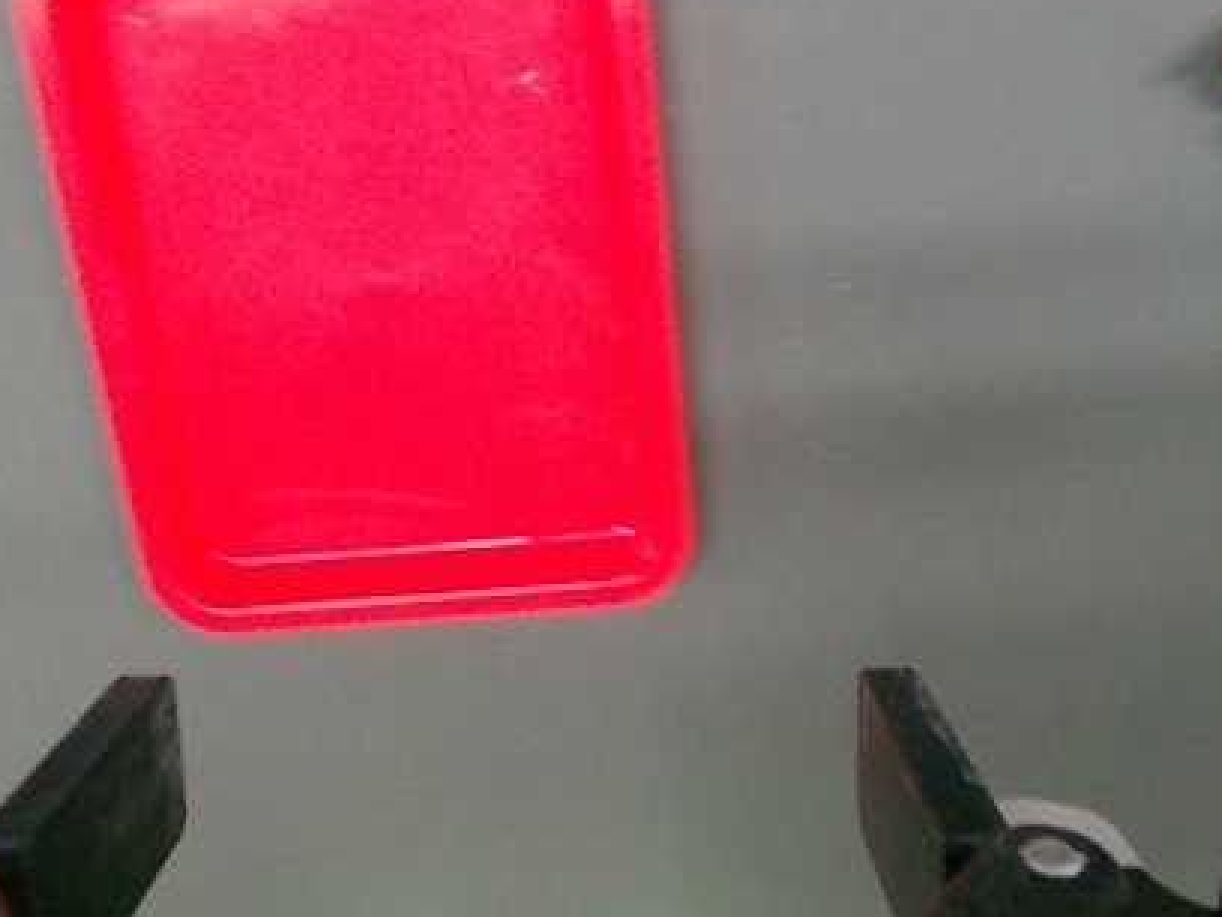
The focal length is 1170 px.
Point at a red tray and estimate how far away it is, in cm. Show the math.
Position in the image: (351, 139)
Edges: (77, 288), (665, 232)
Size in pixels = √((665 − 77)² + (288 − 232)²) = 591 px
Physical size ≈ 26.8 cm
Distance from the camera = focal length × physical size / size in pixels = 1170 × 26.8 / 591 = 53.1 cm
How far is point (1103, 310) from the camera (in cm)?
54.3
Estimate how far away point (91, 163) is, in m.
0.519
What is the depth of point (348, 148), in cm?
53.0
